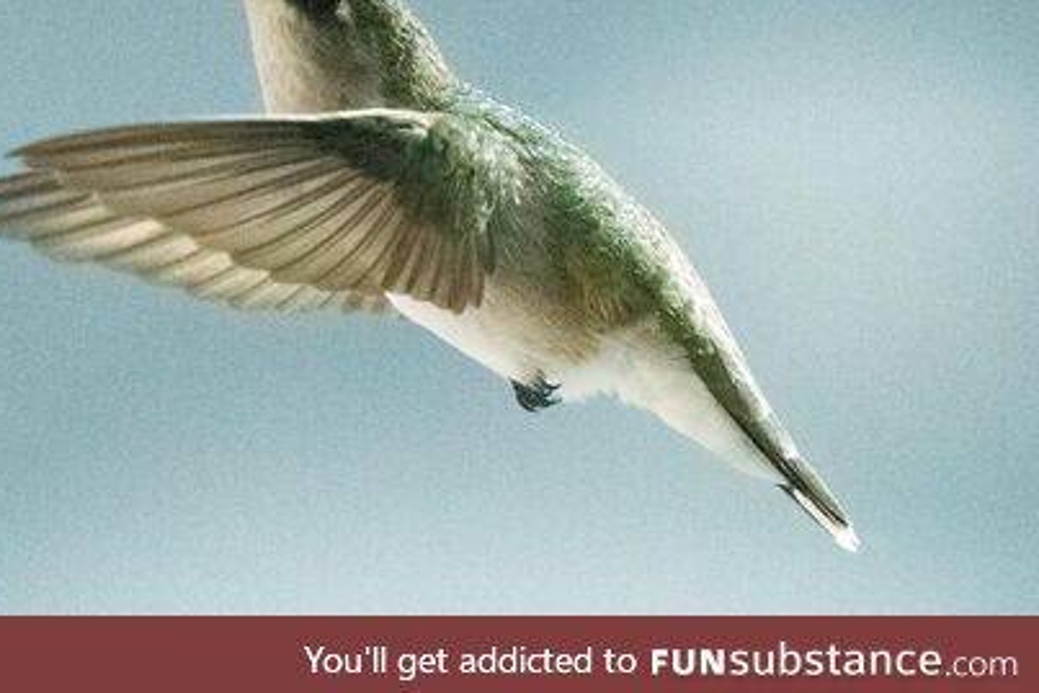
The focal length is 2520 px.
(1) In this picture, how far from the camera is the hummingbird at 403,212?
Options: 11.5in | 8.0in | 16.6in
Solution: 8.0in
